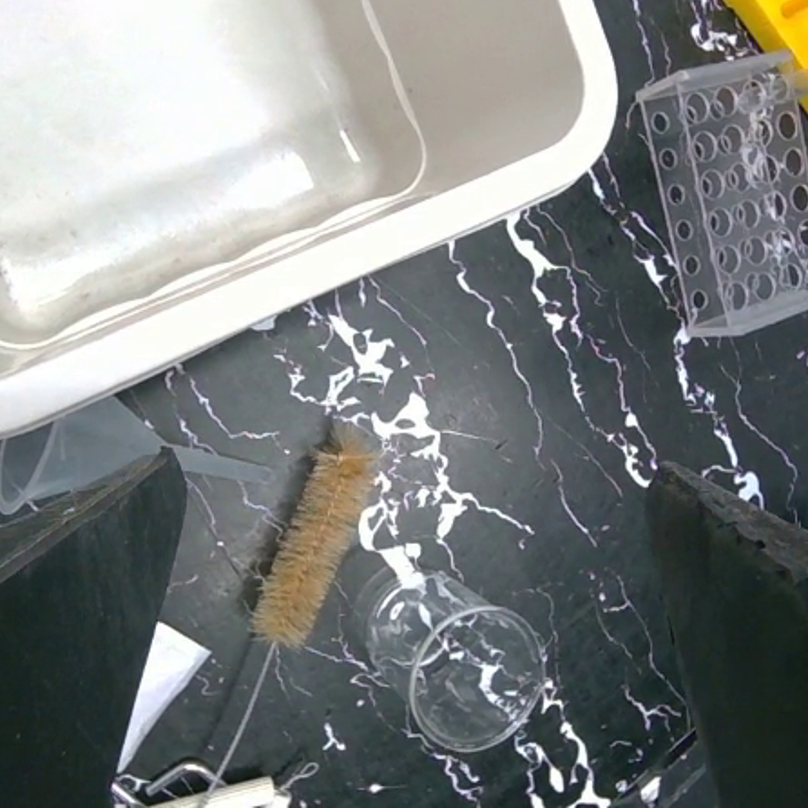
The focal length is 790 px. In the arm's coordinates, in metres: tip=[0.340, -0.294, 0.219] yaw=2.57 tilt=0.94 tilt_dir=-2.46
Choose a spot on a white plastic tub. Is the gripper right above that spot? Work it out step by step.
White plastic tub: pixel (64, 147)
Going straight down, the gripper lands at: (228, 418)
Offset right in the picture: about -0.065 m
Offset up in the picture: about 0.106 m
Picture right, in the arm's axes = (cos(yaw), sin(yaw)) = (cos(2.57), sin(2.57)) = (-0.841, 0.541)
Picture up, in the arm's axes = (-sin(yaw), cos(yaw)) = (-0.541, -0.841)
Move = offset right * picture right + offset up * picture up = -0.065 * (-0.841, 0.541) + 0.106 * (-0.541, -0.841) = (-0.003, -0.124) m
Goal = tip + move = (0.340, -0.294) + (-0.003, -0.124) = (0.337, -0.418) m
Length of the move = sqrt((-0.003)^2 + (-0.124)^2) = 0.124 m
Lined up (within 0.02 m)? 0.124 >= 0.02, so no
